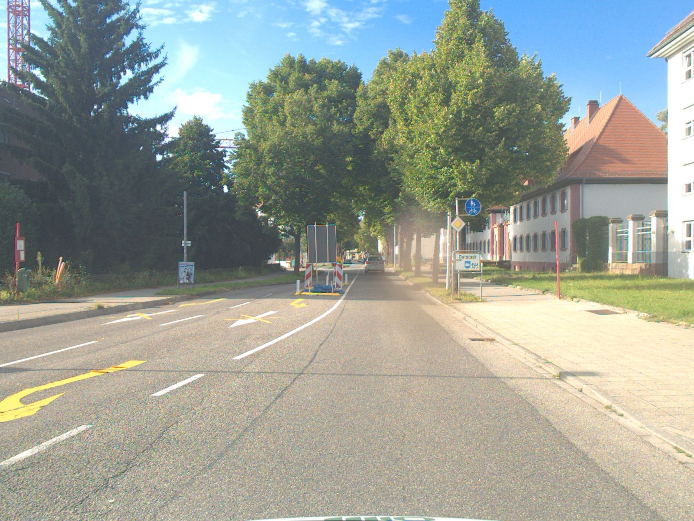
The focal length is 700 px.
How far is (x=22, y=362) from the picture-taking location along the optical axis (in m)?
10.3

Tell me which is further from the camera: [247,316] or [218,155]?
[218,155]

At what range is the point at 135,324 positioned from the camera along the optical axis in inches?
639

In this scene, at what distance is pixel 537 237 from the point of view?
65.2 m

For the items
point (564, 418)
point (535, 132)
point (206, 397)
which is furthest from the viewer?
point (535, 132)

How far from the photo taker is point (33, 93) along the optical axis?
3549 cm

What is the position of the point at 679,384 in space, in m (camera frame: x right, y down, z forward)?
(4.08, 1.45, 8.63)

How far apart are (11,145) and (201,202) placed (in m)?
17.3

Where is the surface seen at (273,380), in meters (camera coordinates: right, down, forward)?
(-0.94, 1.47, 8.98)

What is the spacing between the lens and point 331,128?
48.2m

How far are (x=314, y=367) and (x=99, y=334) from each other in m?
5.78

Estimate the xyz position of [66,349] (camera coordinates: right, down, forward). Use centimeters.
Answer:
(-470, 142, 1172)

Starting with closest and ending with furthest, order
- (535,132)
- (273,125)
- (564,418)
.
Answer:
(564,418), (535,132), (273,125)

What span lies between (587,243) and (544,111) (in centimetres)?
2934

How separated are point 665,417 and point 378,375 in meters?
3.75

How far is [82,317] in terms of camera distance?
17.8 meters

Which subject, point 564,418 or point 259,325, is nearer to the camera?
point 564,418

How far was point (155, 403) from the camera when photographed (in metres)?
7.48

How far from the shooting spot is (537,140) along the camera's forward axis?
2509cm

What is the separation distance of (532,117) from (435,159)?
142 inches

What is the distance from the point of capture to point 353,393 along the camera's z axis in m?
8.29

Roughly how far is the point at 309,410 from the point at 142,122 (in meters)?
35.7

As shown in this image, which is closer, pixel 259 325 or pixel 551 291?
pixel 259 325
